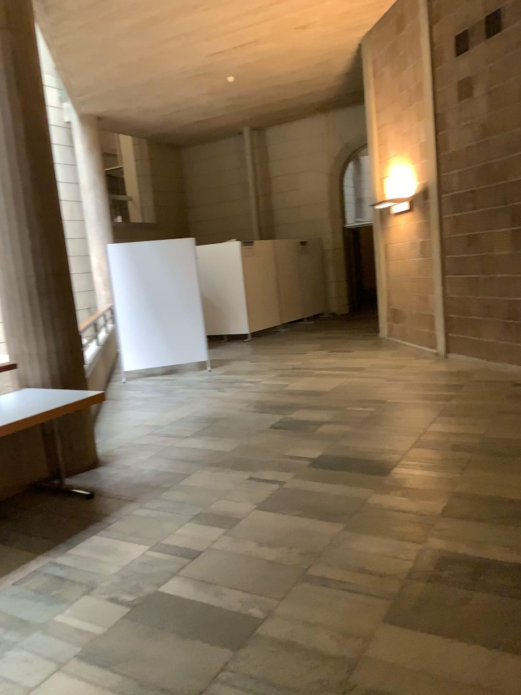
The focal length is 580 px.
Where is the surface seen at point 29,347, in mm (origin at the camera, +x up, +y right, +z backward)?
(-15, -1725, -4293)

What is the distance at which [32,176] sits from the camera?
4195 millimetres

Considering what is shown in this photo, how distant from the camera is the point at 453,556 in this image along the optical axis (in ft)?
9.16

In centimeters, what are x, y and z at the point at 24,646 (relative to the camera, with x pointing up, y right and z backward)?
(-126, -99, -241)

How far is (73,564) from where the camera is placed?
306 cm

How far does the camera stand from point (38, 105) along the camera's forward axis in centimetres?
422

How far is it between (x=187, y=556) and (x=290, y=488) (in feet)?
3.22

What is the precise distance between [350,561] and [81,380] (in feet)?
8.65

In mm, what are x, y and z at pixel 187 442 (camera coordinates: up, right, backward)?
(-821, -629, -4879)

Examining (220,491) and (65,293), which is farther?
(65,293)

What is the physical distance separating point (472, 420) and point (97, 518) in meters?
2.97

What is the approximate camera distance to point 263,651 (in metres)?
2.24

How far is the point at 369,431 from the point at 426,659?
2713 millimetres

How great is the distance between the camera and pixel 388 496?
11.6 ft

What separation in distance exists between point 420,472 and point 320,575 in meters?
1.37

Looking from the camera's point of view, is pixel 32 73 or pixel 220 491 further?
pixel 32 73

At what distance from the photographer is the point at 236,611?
252 centimetres

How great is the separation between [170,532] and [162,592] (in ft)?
2.04

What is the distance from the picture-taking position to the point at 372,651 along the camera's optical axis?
7.18 feet

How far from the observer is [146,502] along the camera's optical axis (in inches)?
149
